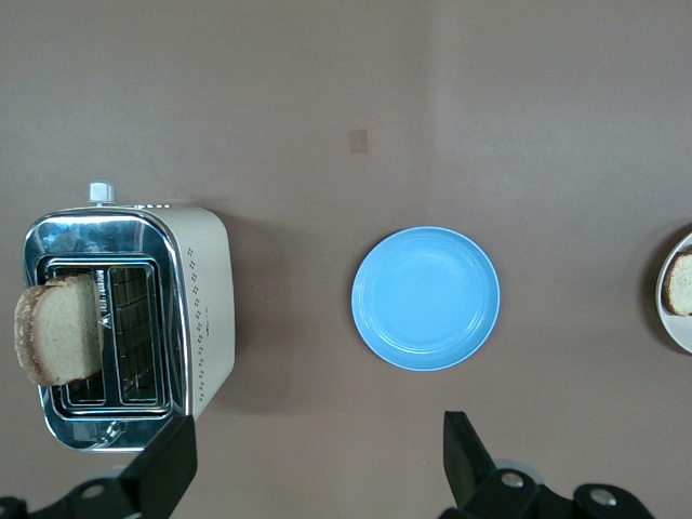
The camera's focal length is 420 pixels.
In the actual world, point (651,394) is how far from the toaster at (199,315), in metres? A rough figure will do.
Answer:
0.63 metres
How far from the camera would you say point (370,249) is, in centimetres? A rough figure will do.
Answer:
57 centimetres
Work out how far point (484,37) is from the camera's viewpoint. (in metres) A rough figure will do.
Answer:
0.53 metres
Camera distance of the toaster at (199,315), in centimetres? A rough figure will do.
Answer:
44 centimetres
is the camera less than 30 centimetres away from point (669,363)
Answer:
no
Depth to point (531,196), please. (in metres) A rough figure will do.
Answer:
0.56 metres
